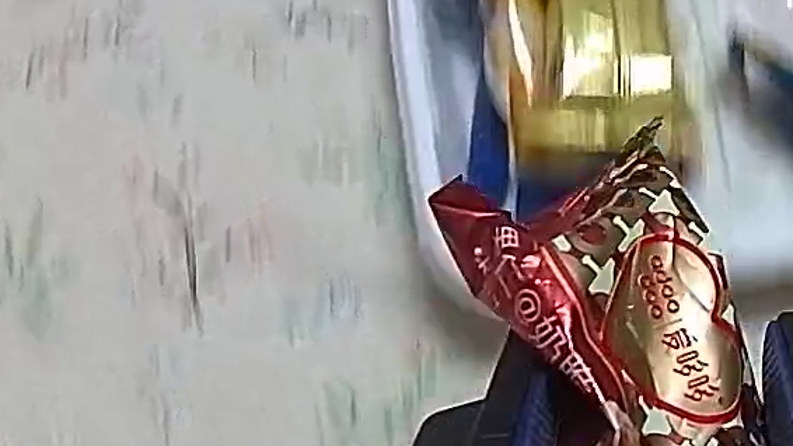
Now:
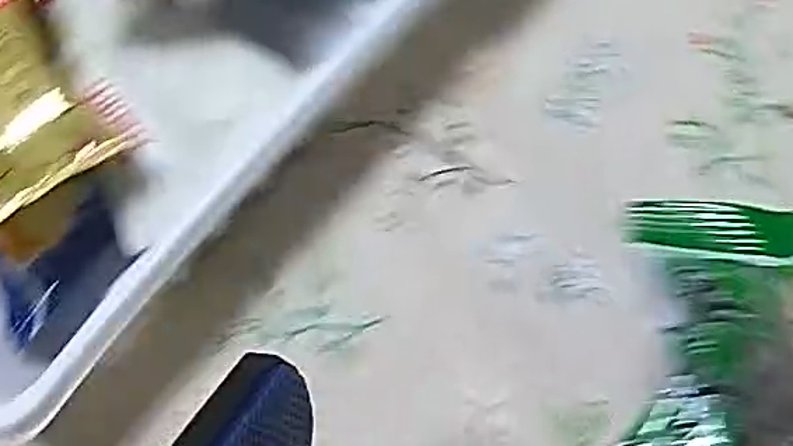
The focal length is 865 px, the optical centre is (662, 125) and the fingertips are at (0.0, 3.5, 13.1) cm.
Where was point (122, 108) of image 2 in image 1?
[697, 124]
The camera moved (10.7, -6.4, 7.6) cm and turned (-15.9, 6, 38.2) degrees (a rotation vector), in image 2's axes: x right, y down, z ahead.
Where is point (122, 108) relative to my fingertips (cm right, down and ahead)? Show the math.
Same point in image 1: (697, 124)
Lens distortion: too large to triangulate
Depth by eye ~ 21.0 cm
Right of the camera ~ -15.2 cm
Down from the camera ~ -0.5 cm
Offset = (right, down, depth) - fingertips = (-15.2, -0.5, 21.0) - (0.0, 3.5, 13.1) = (-15.2, -4.0, 7.9) cm
If I closed now, would that point be between the fingertips? no
